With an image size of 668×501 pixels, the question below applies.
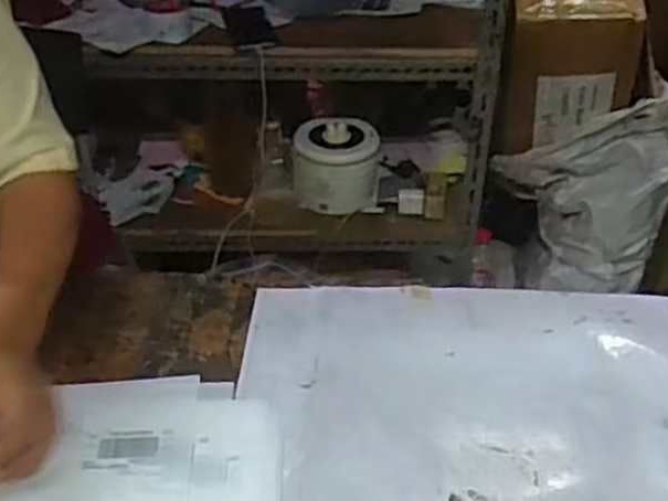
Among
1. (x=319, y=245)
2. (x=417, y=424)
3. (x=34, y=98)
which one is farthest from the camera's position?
(x=319, y=245)

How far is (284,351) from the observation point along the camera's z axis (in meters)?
0.77

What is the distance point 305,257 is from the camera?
1682 mm

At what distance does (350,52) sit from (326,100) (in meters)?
0.62

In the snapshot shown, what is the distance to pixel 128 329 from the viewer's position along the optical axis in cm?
81.0

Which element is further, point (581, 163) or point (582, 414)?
point (581, 163)

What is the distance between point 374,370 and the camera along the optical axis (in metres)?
0.74

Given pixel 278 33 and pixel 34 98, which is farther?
pixel 278 33

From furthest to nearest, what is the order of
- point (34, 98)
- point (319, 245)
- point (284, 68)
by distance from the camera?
point (319, 245), point (284, 68), point (34, 98)

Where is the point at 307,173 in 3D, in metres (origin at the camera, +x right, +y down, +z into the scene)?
(-0.054, -0.156, 1.686)

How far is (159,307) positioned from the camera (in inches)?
33.11

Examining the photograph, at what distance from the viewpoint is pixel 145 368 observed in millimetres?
765

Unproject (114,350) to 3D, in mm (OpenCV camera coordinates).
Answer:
(-207, 94, 786)

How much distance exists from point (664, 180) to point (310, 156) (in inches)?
32.26

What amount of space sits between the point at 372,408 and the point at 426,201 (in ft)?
3.37

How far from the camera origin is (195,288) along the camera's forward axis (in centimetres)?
86.5

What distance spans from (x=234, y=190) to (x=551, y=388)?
45.36 inches

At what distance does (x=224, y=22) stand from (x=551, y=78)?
2.294 ft

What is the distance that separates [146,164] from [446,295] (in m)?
1.17

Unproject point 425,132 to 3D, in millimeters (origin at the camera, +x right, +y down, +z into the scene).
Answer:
(237, -304, 2136)

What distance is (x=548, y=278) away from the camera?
2044 millimetres

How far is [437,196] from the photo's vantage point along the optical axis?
1.67 metres

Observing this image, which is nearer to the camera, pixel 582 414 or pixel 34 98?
pixel 582 414
